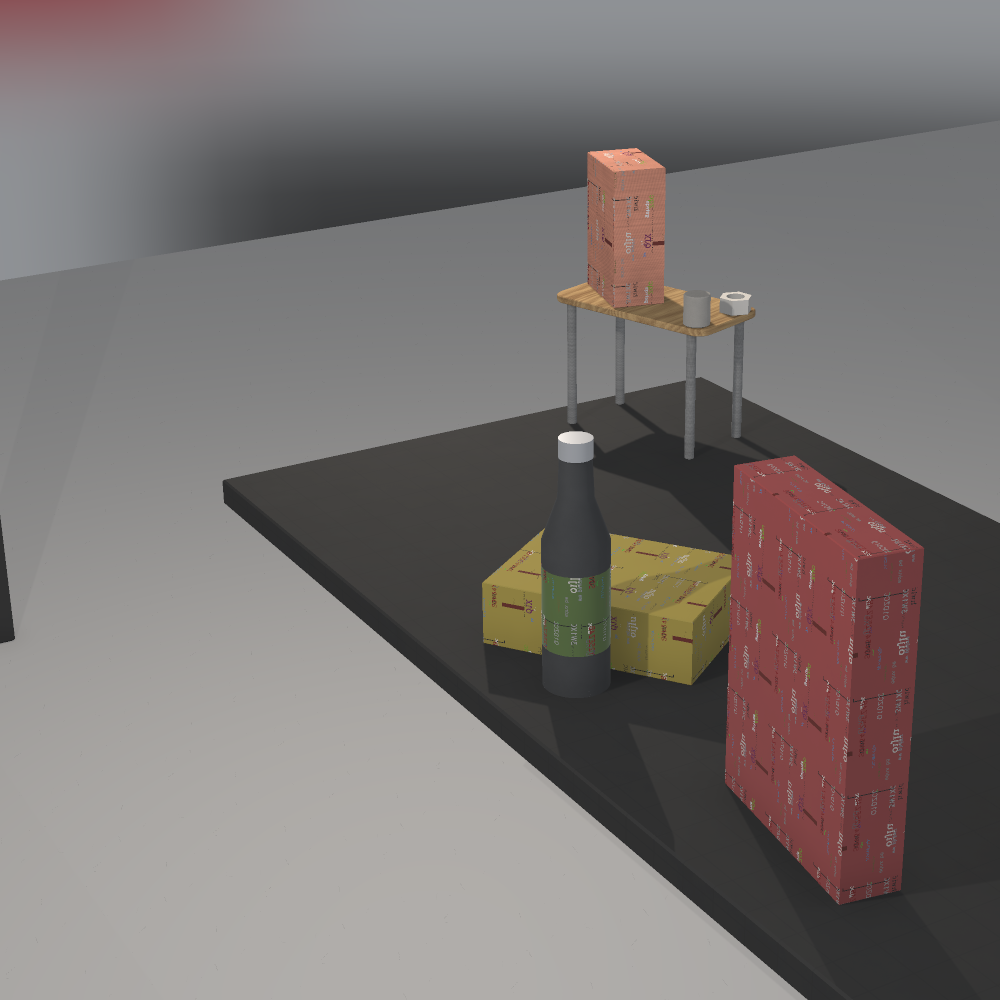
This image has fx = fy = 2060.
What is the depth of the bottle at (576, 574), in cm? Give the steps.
Actual size ≈ 23.6 cm
Edge pixels: (576, 431), (576, 697)
Size in the image = 697 - 431 = 266 px
Distance from the camera = focal length * actual size / size in the image = 2060 * 23.6 / 266 = 182.8 cm
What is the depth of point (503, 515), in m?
2.167
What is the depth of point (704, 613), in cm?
181.0
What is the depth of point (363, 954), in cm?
290.0
